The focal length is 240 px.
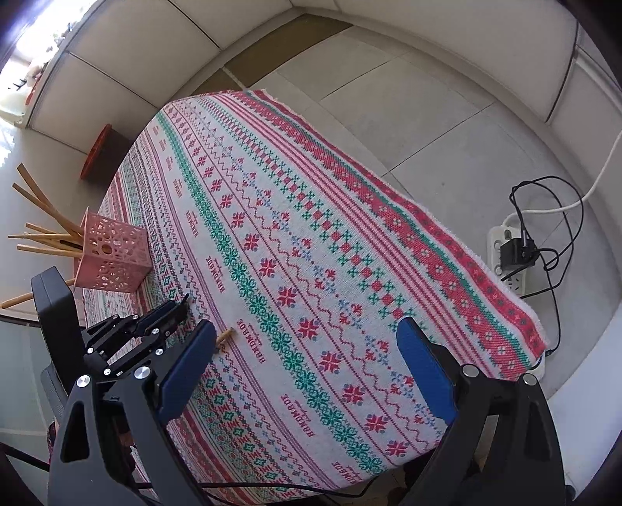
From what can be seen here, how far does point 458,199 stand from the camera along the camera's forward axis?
0.361 meters

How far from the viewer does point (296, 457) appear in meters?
0.144

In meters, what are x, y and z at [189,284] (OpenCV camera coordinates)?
(-0.119, 0.027, 0.222)

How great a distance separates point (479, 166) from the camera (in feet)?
1.146

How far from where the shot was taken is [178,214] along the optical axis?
25.1 cm

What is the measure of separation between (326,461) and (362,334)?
0.110 meters

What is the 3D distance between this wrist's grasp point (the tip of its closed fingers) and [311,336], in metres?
0.037

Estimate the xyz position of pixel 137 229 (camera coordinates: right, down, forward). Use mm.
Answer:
(-232, -38, 268)

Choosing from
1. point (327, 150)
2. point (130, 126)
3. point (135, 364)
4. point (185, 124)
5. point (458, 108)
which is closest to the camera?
point (135, 364)

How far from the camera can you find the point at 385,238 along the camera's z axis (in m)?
0.153

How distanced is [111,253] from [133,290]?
82 mm

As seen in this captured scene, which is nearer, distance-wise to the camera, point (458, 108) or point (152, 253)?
point (152, 253)

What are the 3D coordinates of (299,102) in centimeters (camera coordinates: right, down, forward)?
(-2.2, -42.1, 55.8)

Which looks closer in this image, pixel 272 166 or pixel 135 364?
pixel 135 364

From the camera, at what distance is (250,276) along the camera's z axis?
191 mm

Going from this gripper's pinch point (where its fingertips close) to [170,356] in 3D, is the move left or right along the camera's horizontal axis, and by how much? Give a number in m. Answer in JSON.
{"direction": "left", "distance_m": 0.053}

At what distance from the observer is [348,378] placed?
14.4 centimetres

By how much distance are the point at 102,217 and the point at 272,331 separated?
0.845ft

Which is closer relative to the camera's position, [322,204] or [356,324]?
[356,324]

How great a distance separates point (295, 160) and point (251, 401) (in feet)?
0.681

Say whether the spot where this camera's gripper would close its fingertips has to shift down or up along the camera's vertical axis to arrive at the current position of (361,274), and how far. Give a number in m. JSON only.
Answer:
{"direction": "up", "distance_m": 0.025}

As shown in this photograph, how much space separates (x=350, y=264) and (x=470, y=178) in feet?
1.221

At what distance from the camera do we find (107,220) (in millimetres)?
224

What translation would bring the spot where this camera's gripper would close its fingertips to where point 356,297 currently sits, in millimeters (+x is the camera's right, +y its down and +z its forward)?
(31, -10, 24)

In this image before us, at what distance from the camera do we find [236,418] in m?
0.171

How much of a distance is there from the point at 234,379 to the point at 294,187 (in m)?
0.170

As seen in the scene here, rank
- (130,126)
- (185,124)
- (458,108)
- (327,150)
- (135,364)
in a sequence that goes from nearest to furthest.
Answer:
1. (135,364)
2. (327,150)
3. (185,124)
4. (458,108)
5. (130,126)
